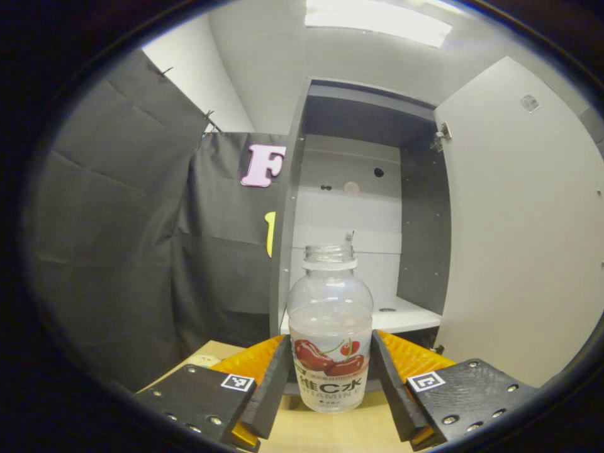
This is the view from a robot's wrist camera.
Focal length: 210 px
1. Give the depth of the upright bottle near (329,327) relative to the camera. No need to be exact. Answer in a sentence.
Relative to the camera, the upright bottle near (329,327) sits at a depth of 12 centimetres.
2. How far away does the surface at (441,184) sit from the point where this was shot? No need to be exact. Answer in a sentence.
Looking through the camera, the surface at (441,184) is about 45 centimetres away.
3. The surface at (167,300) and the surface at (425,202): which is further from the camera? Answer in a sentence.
Checking the surface at (167,300) against the surface at (425,202), the farther from the camera turns out to be the surface at (167,300).
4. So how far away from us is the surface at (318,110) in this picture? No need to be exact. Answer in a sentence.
The camera sees the surface at (318,110) at a depth of 55 centimetres.
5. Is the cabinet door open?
Yes, the cabinet door is open.
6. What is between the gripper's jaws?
It is a clear plastic bottle with cherries on its label.
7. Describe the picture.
A gripper holds a clear plastic bottle in front of an open cabinet, with black fabric hanging on the left.
